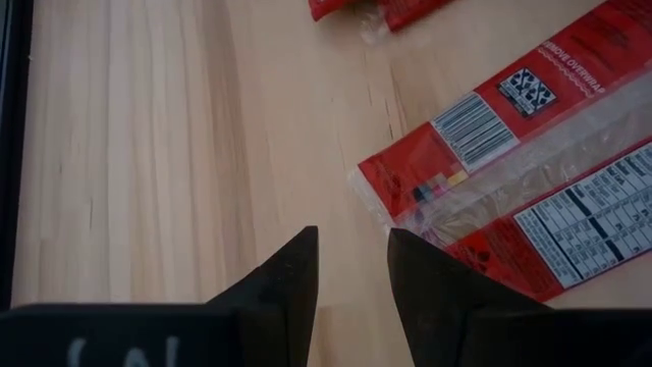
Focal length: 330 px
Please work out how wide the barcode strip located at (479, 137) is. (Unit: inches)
~1.0 inches.

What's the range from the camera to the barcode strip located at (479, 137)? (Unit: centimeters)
~15.8 centimeters.

